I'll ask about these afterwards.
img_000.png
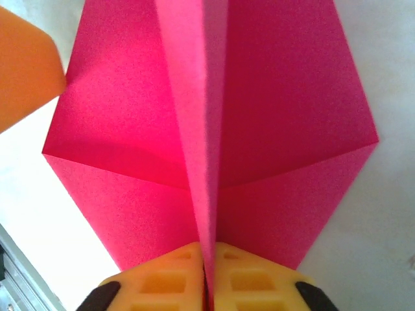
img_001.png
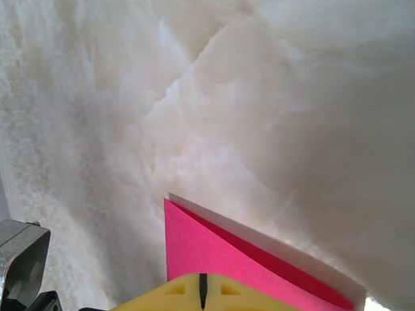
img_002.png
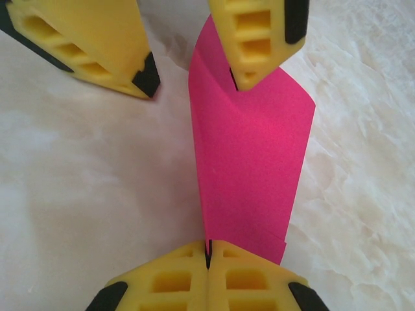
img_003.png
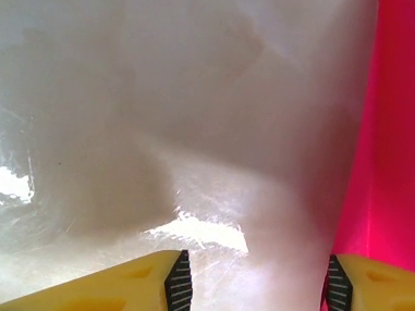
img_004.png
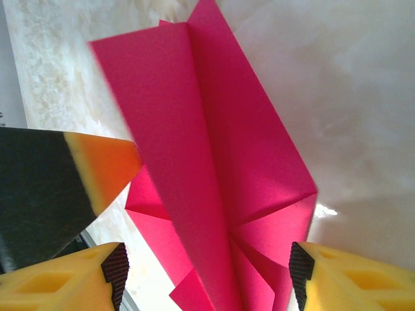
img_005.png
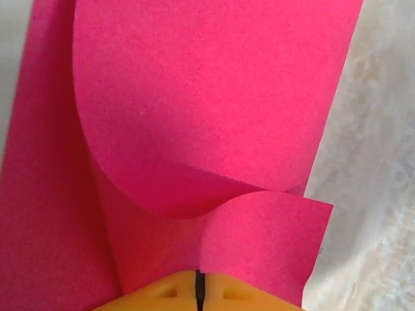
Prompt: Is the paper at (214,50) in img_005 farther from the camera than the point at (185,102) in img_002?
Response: no

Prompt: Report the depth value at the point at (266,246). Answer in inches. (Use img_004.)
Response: 4.4 inches

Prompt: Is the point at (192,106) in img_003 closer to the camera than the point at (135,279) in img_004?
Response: yes

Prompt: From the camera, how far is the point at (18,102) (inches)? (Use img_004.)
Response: 20.9 inches

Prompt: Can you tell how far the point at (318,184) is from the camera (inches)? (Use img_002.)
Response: 6.3 inches

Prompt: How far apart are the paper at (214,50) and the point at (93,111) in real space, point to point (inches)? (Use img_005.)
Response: 1.2 inches

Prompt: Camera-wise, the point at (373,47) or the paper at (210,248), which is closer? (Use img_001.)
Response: the point at (373,47)

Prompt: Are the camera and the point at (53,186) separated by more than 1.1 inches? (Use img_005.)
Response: yes

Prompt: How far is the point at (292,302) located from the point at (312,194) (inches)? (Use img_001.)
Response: 1.6 inches

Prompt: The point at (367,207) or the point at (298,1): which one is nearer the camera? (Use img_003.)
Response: the point at (298,1)

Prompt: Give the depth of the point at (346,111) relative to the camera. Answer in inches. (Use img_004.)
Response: 3.1 inches

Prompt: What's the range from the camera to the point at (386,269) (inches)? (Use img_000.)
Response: 2.6 inches

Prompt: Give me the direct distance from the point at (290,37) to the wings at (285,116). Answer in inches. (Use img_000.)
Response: 0.8 inches

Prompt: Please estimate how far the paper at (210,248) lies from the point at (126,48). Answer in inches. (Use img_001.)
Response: 4.0 inches

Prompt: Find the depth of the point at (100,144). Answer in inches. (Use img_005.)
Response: 2.6 inches

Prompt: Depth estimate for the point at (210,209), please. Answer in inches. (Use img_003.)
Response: 4.3 inches

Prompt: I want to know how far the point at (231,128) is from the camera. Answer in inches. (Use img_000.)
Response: 2.8 inches

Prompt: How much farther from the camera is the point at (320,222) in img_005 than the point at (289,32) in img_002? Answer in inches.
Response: 2.9 inches

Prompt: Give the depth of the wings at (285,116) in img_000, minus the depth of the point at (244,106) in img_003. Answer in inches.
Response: -1.3 inches

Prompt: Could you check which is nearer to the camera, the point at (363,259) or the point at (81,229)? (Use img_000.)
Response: the point at (363,259)

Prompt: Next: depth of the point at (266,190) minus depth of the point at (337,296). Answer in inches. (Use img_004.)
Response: 1.7 inches

